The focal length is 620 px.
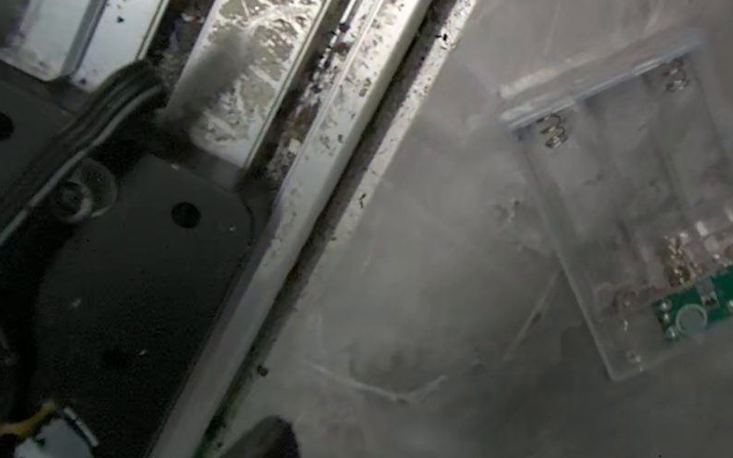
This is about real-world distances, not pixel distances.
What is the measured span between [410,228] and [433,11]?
0.173 ft

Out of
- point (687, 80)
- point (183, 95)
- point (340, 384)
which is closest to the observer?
point (687, 80)

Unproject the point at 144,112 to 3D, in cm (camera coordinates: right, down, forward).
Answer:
(-4.7, -2.6, 15.8)

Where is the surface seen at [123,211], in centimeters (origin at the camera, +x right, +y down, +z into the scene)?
(-4.9, -0.6, 15.9)

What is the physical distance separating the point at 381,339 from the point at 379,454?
0.035 meters

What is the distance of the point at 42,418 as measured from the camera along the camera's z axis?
19.2cm

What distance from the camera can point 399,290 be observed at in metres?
0.175

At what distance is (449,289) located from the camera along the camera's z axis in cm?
17.3

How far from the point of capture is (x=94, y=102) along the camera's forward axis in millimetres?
150

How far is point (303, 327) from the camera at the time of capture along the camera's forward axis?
0.608ft

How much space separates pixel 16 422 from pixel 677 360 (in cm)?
16.8

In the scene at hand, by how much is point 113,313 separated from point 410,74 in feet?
0.283

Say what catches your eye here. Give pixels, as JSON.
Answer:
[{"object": "clear three-slot battery case", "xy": [640, 202]}]

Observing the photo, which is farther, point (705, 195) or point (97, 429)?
point (97, 429)

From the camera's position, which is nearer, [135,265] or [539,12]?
[539,12]

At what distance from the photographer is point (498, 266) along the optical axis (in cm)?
16.7

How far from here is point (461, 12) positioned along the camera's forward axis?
14.3 cm

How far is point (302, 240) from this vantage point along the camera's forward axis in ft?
0.569
